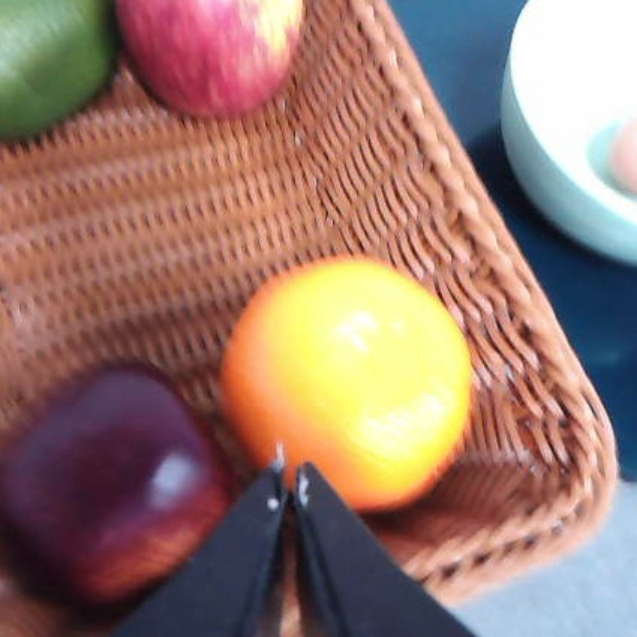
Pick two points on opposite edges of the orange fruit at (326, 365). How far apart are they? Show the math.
True size ≈ 7.6 cm
Edges: (236, 321), (464, 433)
Size in the image = √((464 - 236)² + (433 - 321)²) = 254 px
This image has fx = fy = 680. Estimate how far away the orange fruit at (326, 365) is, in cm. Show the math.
Distance from the camera = focal length × true size / size in the image = 680 × 7.6 / 254 = 20.3 cm
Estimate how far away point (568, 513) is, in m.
0.188
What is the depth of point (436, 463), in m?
0.198
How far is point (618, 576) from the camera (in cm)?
24.6
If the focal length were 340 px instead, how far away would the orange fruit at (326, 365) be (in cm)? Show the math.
Distance from the camera = focal length × true size / size in the image = 340 × 7.6 / 254 = 10.2 cm
